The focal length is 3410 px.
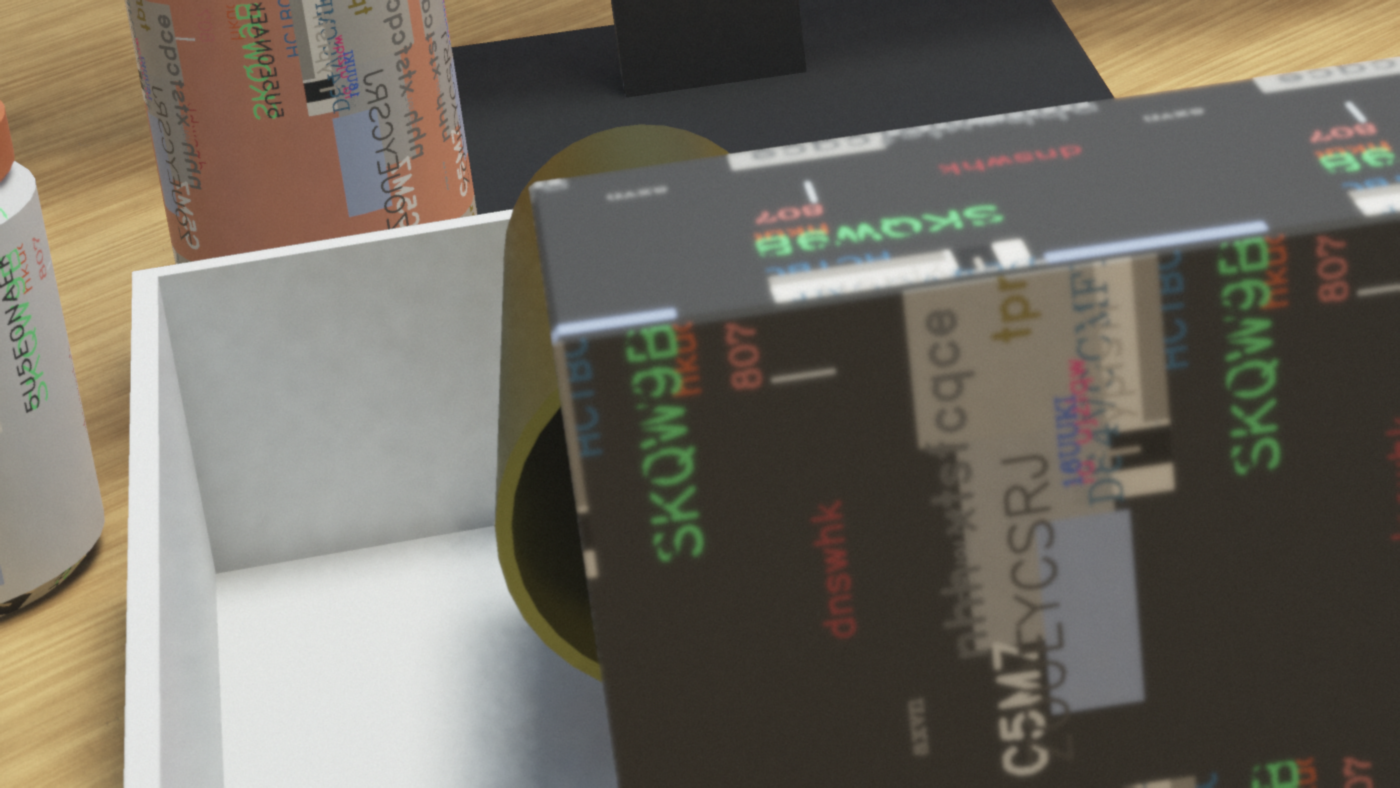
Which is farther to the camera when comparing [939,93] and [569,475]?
[939,93]

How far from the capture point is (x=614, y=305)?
0.37 m

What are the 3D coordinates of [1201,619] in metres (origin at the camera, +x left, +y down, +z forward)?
(-0.057, 0.026, 0.386)

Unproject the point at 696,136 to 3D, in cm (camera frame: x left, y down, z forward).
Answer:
(0.1, -5.3, 70.0)

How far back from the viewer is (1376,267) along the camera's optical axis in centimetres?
37.2

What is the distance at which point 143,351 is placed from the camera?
0.70 meters

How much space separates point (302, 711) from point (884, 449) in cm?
34.5

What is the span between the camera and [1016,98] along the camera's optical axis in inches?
38.55

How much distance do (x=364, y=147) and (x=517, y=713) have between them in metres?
0.18

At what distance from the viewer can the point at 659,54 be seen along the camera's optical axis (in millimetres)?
1019

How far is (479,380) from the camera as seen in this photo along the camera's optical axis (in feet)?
2.48

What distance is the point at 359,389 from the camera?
2.470 feet

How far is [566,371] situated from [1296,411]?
81 millimetres

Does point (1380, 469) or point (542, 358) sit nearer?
point (1380, 469)

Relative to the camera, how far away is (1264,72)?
100.5cm

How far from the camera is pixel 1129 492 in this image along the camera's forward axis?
379mm

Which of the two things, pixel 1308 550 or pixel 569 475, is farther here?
pixel 569 475

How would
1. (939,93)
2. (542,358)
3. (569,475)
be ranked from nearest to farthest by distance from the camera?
(542,358) → (569,475) → (939,93)

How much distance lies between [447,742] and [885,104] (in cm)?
36.1

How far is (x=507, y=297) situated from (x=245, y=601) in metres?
0.12

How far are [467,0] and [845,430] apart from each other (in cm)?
82.2

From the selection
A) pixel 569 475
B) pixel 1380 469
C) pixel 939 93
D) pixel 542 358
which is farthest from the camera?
pixel 939 93

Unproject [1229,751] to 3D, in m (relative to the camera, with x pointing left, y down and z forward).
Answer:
(-0.061, 0.041, 0.393)
